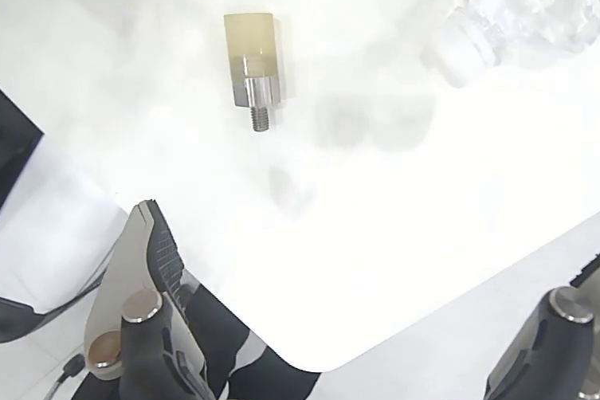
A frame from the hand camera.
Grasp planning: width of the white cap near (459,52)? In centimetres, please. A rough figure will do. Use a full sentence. The span of the white cap near (459,52) from edge to edge is 3 centimetres.
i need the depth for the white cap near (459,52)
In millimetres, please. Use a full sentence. The white cap near (459,52) lies at roughly 172 millimetres from the camera.
